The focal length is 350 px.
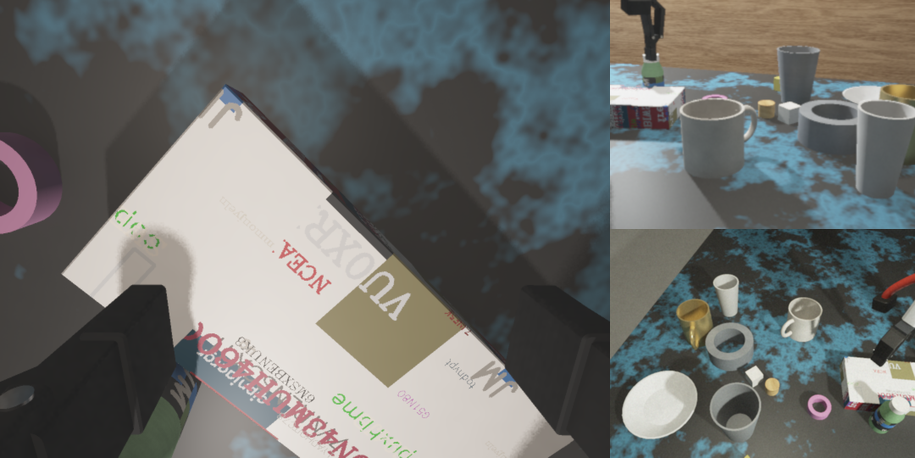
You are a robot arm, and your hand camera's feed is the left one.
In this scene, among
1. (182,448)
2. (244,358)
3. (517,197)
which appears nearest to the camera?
(244,358)

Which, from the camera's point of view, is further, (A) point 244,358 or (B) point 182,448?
(B) point 182,448

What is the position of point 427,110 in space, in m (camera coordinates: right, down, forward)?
(0.063, -0.060, 0.181)

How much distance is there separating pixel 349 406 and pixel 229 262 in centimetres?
9.7

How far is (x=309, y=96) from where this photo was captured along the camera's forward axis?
0.586ft

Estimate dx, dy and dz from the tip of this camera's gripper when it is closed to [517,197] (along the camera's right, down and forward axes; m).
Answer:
(0.106, -0.043, 0.100)

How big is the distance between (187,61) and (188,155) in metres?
0.06

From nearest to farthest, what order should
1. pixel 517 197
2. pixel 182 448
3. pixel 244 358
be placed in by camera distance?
pixel 244 358 < pixel 517 197 < pixel 182 448

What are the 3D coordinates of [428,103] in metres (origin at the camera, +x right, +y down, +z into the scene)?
(0.063, -0.064, 0.180)

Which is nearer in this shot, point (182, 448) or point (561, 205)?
point (561, 205)

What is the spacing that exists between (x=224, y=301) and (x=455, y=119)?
0.482 ft

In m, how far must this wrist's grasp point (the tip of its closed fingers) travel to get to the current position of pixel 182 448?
0.21

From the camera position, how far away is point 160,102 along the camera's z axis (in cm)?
17.9

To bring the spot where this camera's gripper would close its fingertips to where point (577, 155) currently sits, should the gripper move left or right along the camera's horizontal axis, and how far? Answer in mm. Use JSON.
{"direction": "right", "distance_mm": 135}

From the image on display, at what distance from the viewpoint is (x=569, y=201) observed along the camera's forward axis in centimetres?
19.4

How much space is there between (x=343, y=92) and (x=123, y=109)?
0.11m

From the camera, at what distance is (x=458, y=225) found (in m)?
0.20

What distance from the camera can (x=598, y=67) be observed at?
0.17 m

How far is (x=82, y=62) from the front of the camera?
0.571ft

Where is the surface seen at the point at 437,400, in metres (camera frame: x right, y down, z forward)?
(0.067, 0.087, 0.179)

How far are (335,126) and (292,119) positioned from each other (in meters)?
0.02

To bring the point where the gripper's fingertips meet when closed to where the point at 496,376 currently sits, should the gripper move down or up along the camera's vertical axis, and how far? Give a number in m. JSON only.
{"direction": "down", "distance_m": 0.047}

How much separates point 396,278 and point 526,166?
0.10 meters

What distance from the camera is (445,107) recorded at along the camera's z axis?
0.18m

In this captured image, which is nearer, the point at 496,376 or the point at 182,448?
the point at 496,376

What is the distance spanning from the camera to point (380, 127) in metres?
0.18

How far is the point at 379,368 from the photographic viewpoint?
0.570ft
